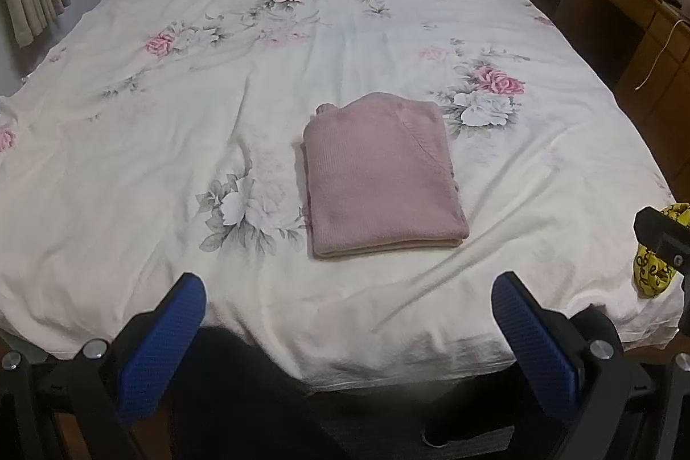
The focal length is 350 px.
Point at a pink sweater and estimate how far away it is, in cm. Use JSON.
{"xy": [381, 177], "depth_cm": 48.2}
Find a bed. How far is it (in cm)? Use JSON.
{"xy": [119, 160], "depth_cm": 49.6}
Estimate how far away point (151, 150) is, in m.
0.52
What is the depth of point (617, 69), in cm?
154.1
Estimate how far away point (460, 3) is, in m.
1.01
